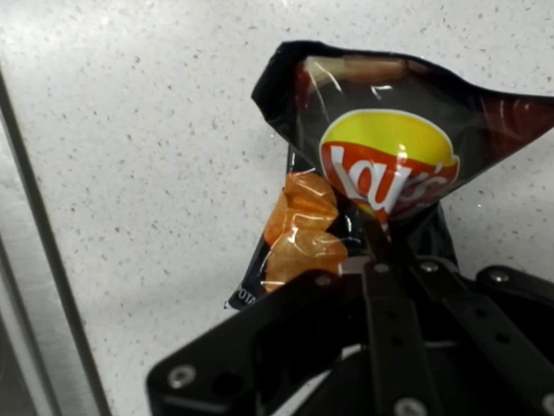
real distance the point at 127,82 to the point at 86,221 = 0.083m.
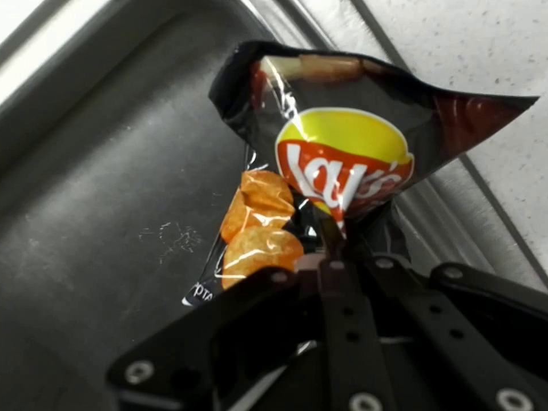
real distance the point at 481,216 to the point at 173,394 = 0.252m.
